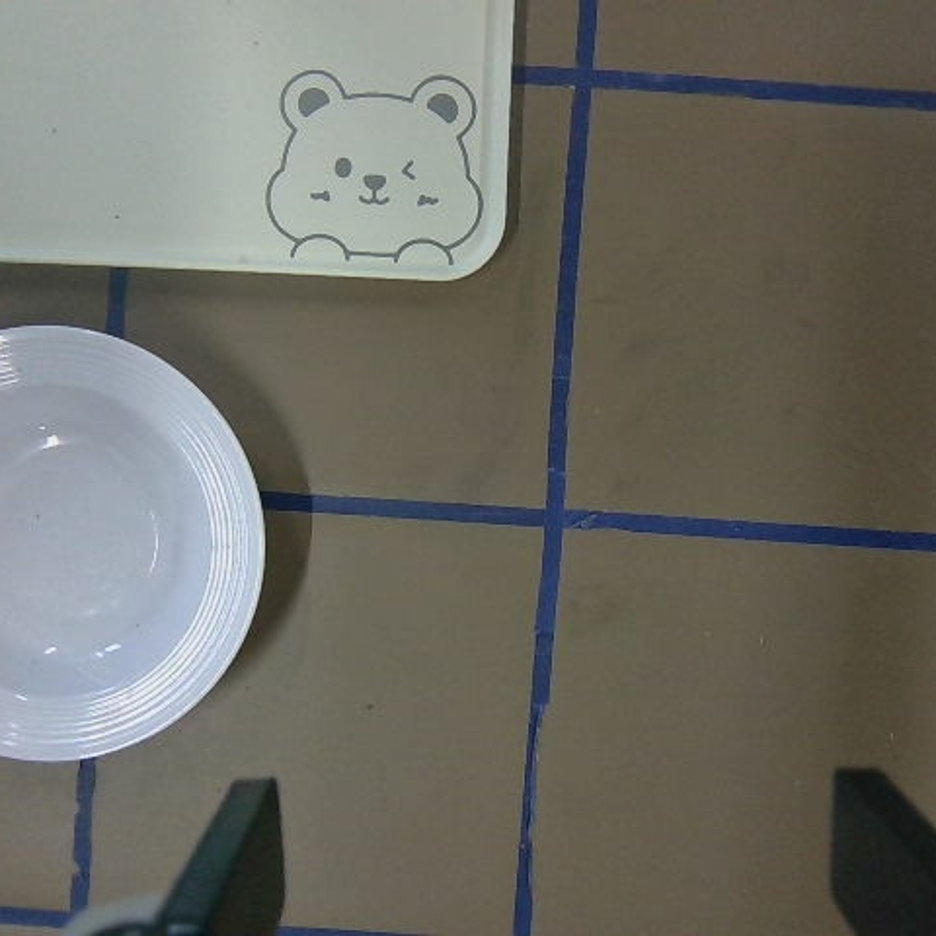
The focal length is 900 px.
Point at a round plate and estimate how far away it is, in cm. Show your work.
Pixel: (51, 541)
Endpoints: (60, 326), (60, 761)
Apparent span = 761 - 326 = 435 px
Real span ≈ 22.7 cm
Distance from the camera = focal length · real span / apparent span = 900 · 22.7 / 435 = 47.0 cm
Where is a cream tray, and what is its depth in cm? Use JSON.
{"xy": [90, 137], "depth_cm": 48.9}
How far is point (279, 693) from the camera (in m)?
0.50
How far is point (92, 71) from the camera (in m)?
0.49
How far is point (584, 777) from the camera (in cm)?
50.0
